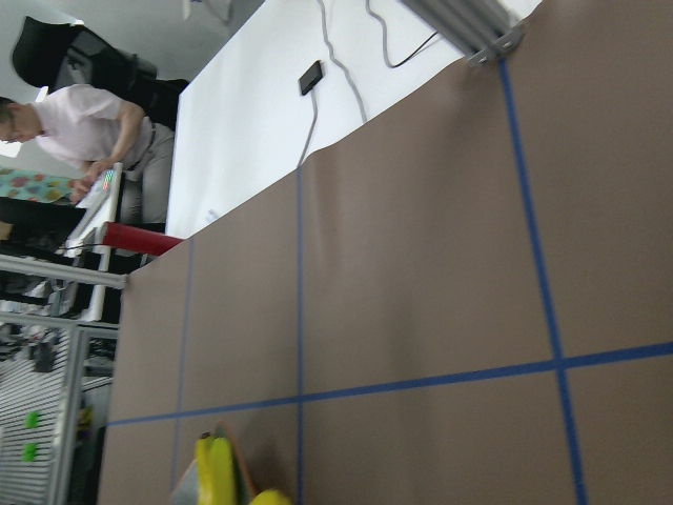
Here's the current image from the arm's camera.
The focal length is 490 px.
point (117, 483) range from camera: 44.7in
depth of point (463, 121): 24.3in
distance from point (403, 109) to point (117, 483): 41.7in
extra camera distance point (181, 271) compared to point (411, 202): 18.2in
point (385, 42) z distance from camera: 35.1in
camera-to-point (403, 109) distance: 27.8in
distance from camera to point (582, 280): 18.8in
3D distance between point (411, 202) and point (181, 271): 26.0in
